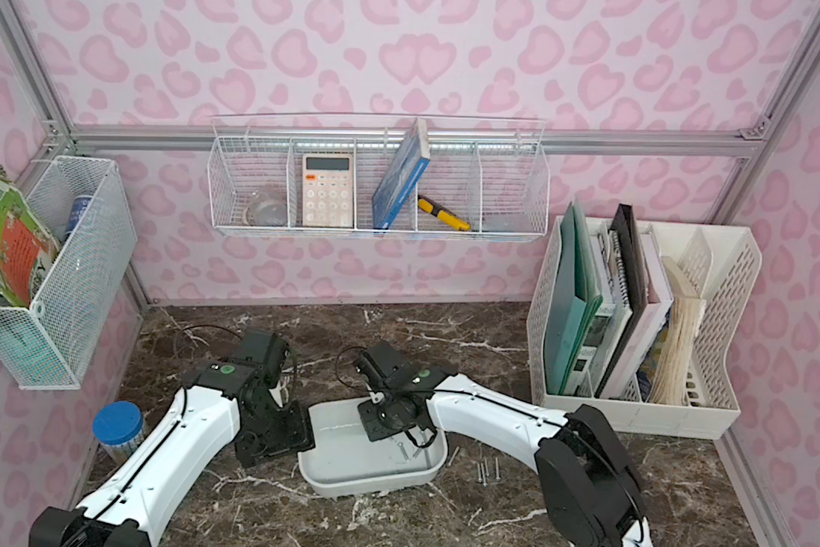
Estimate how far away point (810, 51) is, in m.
0.847
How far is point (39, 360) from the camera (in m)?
0.774
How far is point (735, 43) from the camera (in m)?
0.870
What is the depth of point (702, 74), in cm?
90.8
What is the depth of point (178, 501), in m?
0.520
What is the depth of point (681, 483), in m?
0.955
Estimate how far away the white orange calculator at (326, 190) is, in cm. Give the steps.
Edge pixels: (326, 153), (326, 227)
True size ≈ 12.7 cm
Size in pixels = 227 - 153 = 74 px
Focal length ≈ 560 px
Distance = focal length · true size / size in pixels = 560 · 12.7 / 74 = 96.1 cm
